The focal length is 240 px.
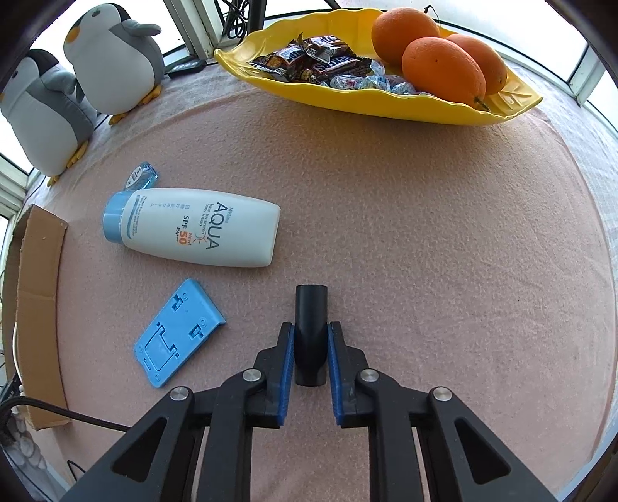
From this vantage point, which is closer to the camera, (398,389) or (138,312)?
(398,389)

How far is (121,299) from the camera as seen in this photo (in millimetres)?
144

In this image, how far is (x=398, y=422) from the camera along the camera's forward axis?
5.4cm

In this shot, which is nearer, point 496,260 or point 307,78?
point 496,260

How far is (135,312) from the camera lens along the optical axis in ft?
0.461

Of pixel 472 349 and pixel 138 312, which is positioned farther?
pixel 138 312

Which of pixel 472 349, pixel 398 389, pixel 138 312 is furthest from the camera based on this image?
pixel 138 312

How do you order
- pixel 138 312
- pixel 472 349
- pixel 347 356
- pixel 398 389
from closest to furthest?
pixel 398 389 < pixel 347 356 < pixel 472 349 < pixel 138 312

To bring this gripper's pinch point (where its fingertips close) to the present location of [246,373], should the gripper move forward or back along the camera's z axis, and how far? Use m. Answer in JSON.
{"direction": "back", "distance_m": 0.051}

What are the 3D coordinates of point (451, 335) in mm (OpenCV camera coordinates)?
(82, 39, 118)

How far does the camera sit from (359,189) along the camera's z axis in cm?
14.3

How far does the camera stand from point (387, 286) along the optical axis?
12.9 centimetres

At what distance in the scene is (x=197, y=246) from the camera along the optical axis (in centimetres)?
12.4

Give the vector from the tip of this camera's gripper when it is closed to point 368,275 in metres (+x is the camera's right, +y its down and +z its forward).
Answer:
(0.031, -0.033, 0.002)

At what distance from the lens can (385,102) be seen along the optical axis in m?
0.104

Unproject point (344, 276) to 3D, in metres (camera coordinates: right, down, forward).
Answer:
(0.019, 0.004, 0.132)

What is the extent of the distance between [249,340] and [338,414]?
0.078 metres

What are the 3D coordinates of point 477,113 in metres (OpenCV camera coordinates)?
(0.103, -0.096, 0.096)

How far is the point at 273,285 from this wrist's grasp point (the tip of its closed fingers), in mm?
36

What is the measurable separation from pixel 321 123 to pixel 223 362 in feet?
0.596

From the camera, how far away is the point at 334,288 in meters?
0.131

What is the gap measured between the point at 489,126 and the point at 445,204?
0.420ft

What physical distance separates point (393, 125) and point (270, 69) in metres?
0.112

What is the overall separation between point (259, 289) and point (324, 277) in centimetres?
3.8

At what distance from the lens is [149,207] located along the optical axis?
125 millimetres

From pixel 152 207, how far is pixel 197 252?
47mm

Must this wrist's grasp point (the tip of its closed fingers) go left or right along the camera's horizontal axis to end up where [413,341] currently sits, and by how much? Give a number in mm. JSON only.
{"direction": "right", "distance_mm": 56}
